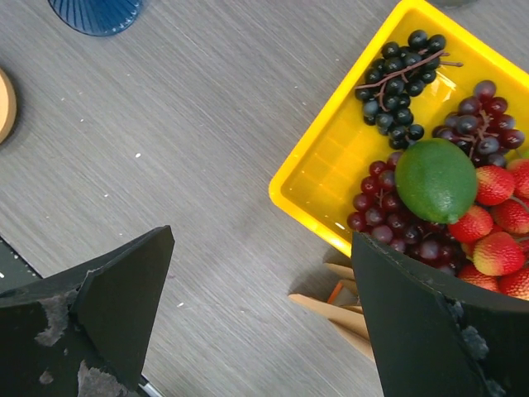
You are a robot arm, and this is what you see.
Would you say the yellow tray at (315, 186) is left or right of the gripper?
right
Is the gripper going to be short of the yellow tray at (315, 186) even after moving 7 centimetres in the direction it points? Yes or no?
yes
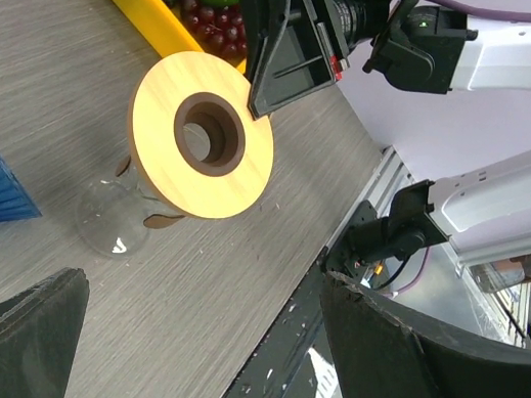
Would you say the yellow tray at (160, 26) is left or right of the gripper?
left
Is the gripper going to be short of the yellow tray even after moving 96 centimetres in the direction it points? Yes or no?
no
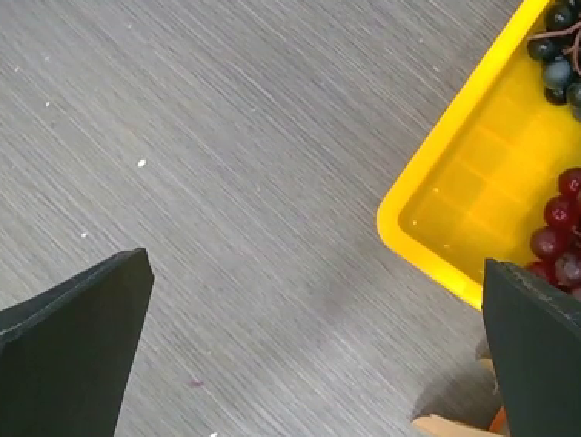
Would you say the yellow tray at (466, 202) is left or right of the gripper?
right
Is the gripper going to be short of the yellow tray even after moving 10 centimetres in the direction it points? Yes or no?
yes
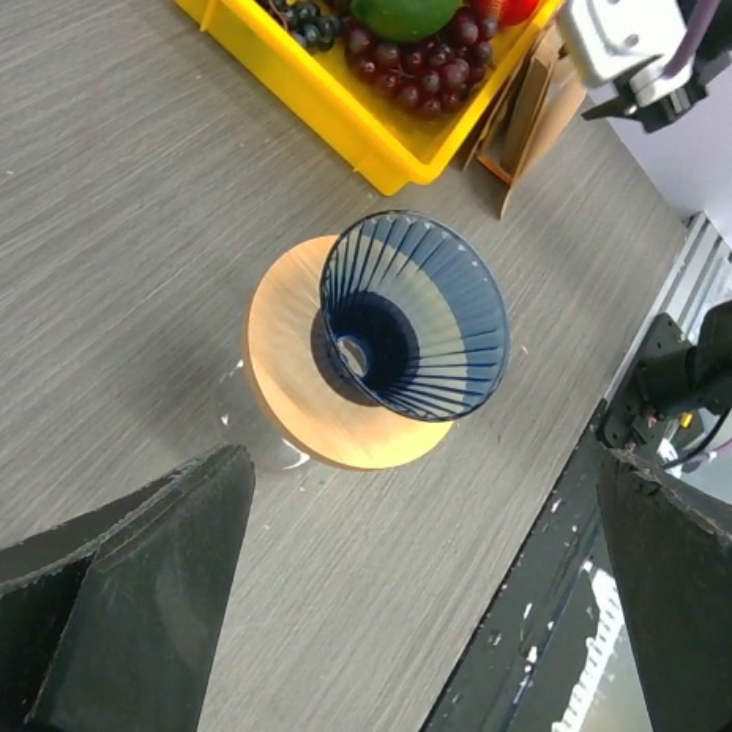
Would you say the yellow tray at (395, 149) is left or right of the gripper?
left
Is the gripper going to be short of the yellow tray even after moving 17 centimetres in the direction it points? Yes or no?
yes
